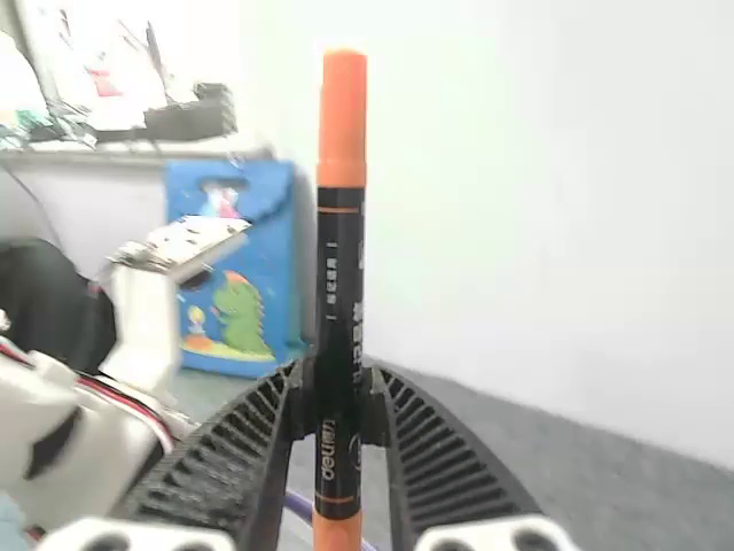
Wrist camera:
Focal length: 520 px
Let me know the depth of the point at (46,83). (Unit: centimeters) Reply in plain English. Looks like 121.5 cm.
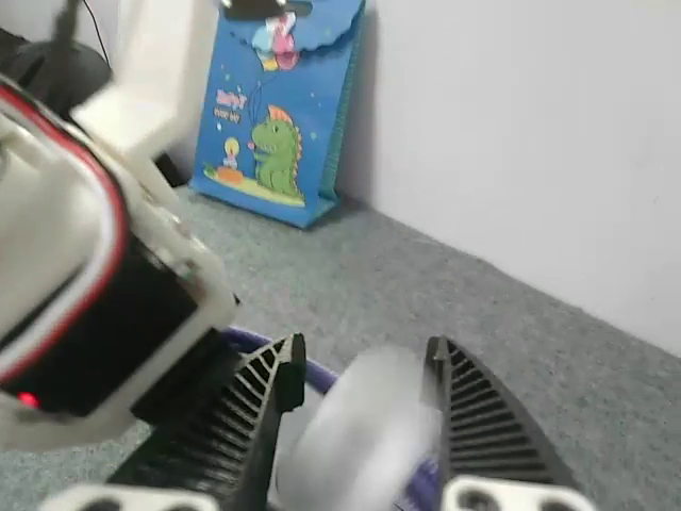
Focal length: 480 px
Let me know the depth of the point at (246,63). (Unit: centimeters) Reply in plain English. Looks like 55.6 cm.
